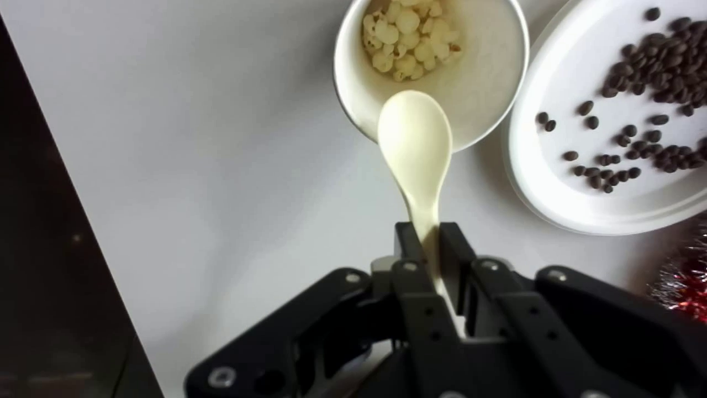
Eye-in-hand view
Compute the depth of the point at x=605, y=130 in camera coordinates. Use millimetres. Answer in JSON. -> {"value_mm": 311}
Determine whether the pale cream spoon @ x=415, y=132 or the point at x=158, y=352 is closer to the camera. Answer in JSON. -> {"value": "pale cream spoon @ x=415, y=132"}
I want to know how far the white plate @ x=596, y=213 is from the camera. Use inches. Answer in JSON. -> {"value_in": 13.1}
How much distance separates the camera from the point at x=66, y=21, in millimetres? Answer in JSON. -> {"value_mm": 279}
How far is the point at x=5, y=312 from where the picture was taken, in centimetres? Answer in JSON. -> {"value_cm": 79.0}
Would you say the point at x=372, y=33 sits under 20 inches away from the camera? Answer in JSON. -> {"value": true}
